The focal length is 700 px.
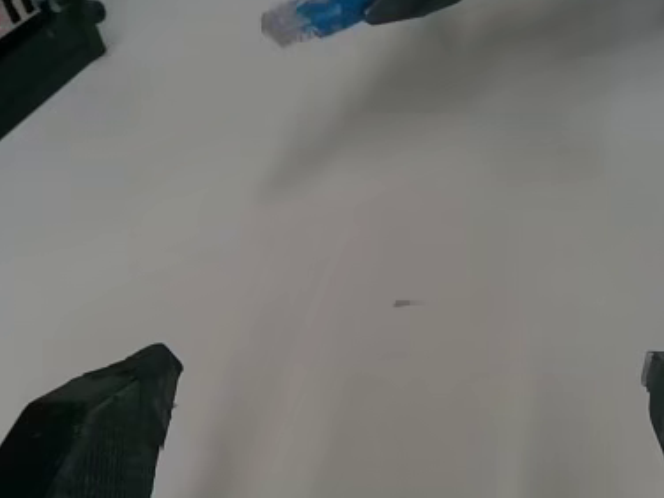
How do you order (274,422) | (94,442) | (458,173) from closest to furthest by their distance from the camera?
(94,442) < (274,422) < (458,173)

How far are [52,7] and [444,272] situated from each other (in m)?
0.199

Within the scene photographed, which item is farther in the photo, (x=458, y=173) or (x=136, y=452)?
(x=458, y=173)

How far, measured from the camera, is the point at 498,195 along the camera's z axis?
0.746ft

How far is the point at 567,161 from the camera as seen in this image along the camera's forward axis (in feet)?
0.771

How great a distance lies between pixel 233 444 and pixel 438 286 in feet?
0.243

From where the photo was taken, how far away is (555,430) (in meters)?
0.167

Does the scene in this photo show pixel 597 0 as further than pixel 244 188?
Yes

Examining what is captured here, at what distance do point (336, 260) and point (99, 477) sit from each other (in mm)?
144

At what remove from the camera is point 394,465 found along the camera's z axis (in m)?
0.166

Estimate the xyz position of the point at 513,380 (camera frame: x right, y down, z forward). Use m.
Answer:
(0.047, 0.034, 0.179)

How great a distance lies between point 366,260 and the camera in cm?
21.4

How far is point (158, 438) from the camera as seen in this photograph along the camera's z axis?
96 millimetres

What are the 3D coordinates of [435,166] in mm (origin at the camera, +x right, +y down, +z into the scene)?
(35, -28, 240)

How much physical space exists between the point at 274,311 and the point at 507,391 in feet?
0.229

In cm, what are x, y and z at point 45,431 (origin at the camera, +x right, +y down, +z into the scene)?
(-3.0, 1.9, 7.3)

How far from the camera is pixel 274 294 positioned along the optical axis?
0.684 feet

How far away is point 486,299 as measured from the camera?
19.9 centimetres

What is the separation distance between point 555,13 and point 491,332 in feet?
0.547

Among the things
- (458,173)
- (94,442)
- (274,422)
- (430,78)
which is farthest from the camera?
(430,78)

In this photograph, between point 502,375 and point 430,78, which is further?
point 430,78

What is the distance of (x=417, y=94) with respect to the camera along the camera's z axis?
268 mm

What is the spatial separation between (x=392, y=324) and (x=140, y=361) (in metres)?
0.108
